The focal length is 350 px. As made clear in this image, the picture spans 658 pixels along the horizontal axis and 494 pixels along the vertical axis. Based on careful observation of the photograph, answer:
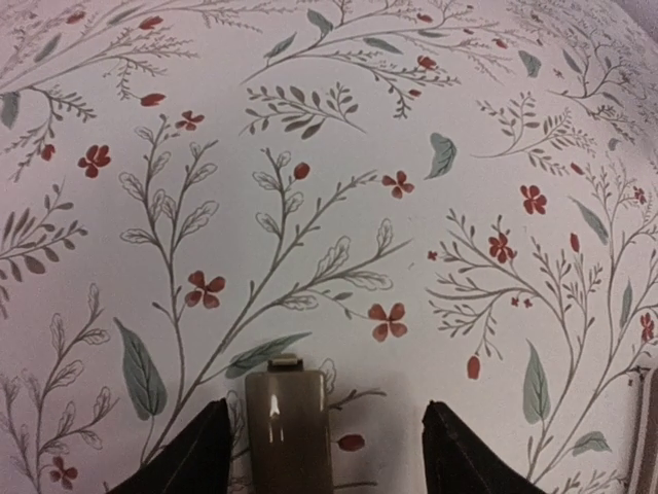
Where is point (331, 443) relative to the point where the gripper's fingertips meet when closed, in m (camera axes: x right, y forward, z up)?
(0.001, 0.004, -0.011)

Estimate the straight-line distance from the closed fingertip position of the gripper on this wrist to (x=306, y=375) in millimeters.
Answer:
15

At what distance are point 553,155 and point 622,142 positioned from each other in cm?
9.0

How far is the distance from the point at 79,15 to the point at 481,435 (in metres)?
0.329

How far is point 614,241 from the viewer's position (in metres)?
0.142

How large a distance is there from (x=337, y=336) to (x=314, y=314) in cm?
1.0

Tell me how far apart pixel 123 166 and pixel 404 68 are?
14.4 cm

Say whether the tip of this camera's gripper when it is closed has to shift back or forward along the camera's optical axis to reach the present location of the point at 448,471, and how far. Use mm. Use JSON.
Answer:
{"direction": "back", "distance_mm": 21}

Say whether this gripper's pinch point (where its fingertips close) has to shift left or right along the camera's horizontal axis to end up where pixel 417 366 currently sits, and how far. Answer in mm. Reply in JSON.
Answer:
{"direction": "right", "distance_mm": 30}

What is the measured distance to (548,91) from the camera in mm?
182

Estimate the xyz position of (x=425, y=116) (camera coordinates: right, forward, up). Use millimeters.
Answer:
(46, 153, 59)

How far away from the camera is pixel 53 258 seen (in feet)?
0.354

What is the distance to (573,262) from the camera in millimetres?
133

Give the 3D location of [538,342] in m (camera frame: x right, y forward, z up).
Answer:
(0.083, 0.117, -0.039)

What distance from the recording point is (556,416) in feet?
0.346

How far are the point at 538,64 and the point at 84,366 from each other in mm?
301

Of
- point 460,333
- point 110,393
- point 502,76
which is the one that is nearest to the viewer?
point 110,393

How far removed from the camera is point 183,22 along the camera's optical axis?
0.549 feet

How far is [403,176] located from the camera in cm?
13.8

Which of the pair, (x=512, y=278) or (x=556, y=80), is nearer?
(x=512, y=278)

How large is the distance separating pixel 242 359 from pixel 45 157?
130 mm

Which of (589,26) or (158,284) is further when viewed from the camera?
(589,26)

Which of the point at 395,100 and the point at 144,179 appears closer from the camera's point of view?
the point at 144,179

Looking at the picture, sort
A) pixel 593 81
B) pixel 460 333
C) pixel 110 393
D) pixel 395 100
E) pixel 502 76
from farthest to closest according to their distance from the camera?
pixel 593 81, pixel 502 76, pixel 395 100, pixel 460 333, pixel 110 393

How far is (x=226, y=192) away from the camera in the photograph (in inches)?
4.97

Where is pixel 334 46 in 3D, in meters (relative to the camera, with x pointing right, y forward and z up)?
(0.005, 0.167, 0.104)

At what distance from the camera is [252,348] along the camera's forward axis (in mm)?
106
